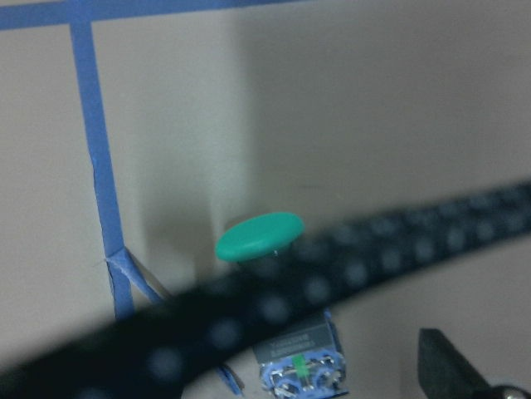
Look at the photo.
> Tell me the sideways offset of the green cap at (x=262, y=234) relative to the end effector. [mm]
14 mm left
